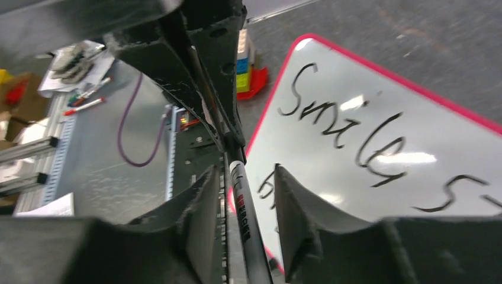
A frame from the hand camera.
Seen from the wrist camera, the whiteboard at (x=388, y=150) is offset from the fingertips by 137 millimetres right.
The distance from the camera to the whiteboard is 249 millimetres.
